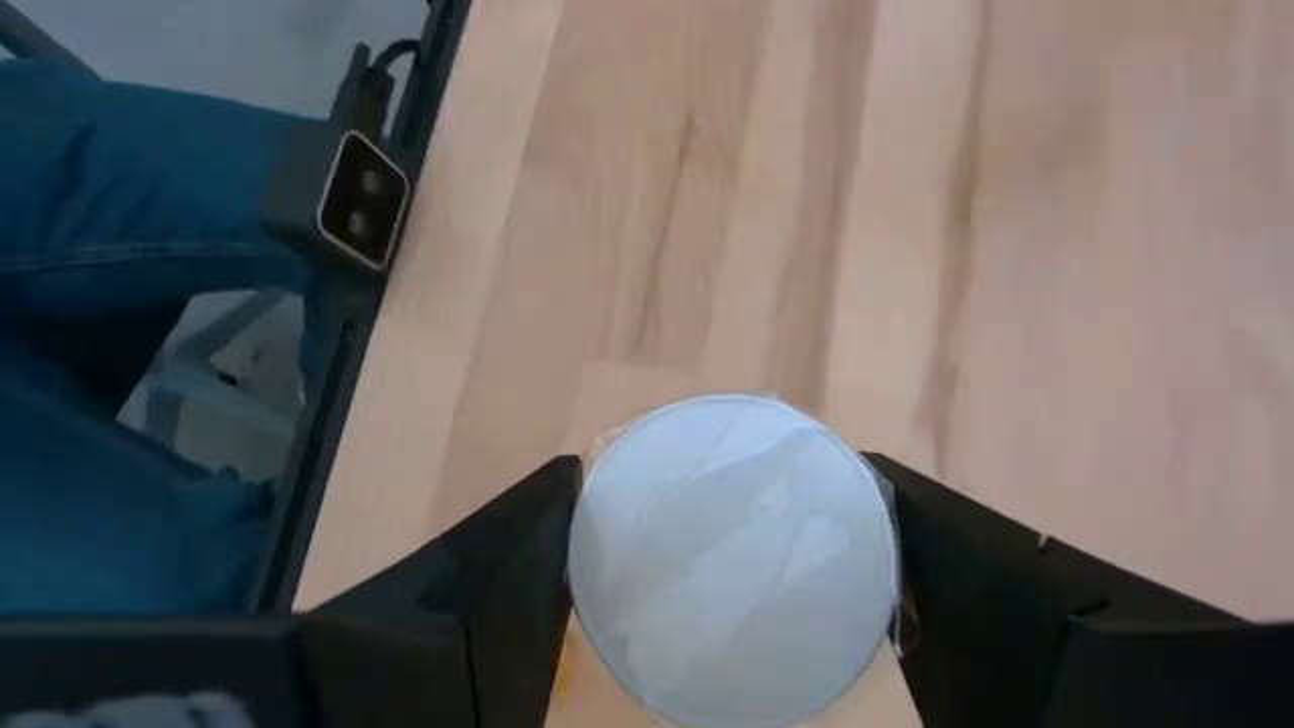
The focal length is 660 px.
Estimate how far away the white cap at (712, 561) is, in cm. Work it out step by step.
Actual size ≈ 4.4 cm
Endpoints: (569, 561), (894, 561)
Apparent size = 894 − 569 = 325 px
Distance = focal length × actual size ÷ apparent size = 660 × 4.4 ÷ 325 = 8.9 cm
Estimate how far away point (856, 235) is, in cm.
25.9
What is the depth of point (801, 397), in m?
0.25
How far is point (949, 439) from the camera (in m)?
0.24
